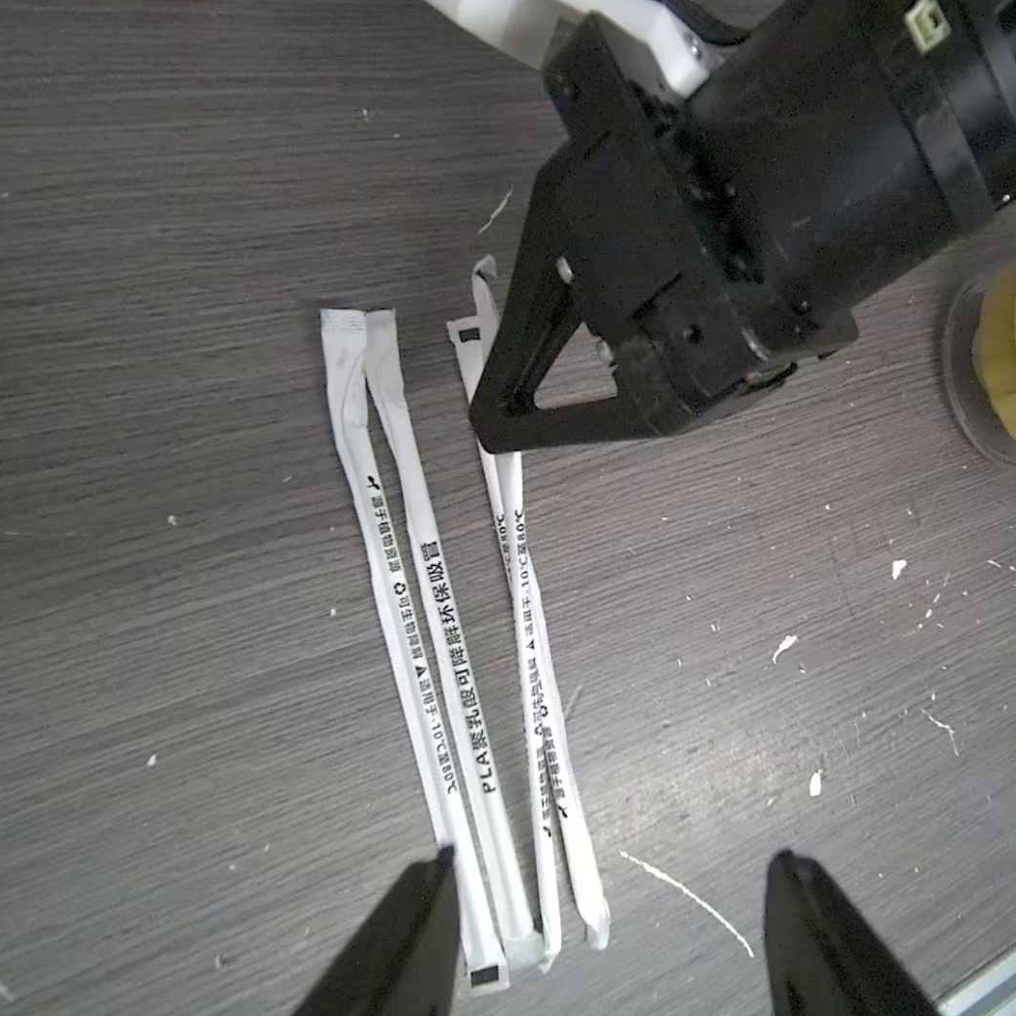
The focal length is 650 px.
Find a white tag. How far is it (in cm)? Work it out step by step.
Position in the image: (342, 324)
Edges: (335, 310), (482, 988)
Span in the image = √((482 − 335)² + (988 − 310)²) = 694 px
Physical span ≈ 23.1 cm
Distance = focal length × physical span / span in the image = 650 × 23.1 / 694 = 21.6 cm
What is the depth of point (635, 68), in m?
0.12
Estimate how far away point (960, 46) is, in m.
0.10
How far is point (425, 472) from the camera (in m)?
0.24
